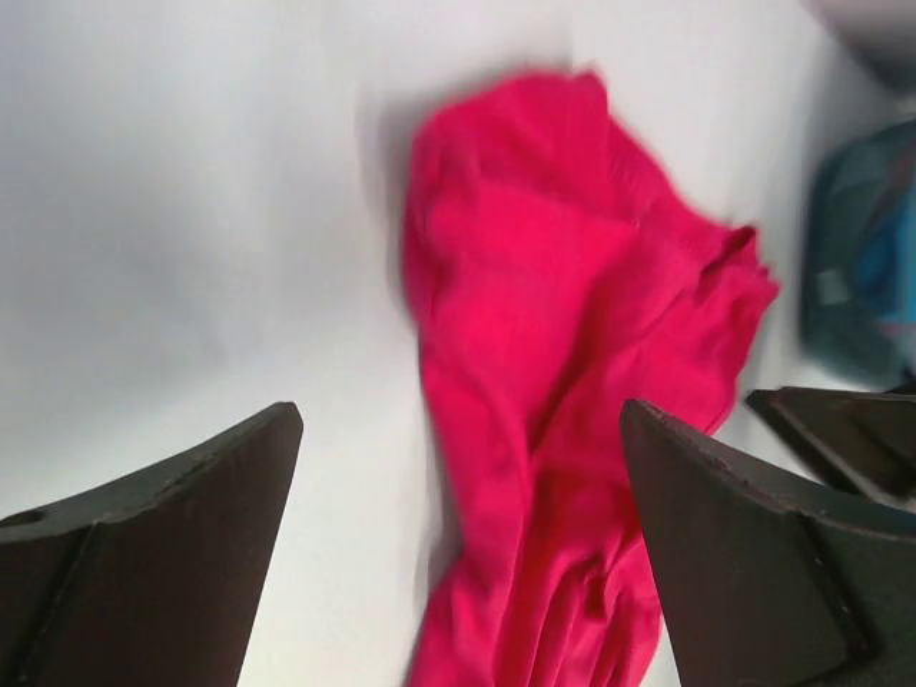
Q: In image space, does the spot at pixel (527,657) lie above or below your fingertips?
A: below
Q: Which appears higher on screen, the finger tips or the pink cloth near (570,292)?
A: the pink cloth near (570,292)
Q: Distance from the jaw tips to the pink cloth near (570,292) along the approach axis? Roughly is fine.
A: 4 inches
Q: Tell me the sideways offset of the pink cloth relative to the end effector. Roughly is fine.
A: right by 2 inches
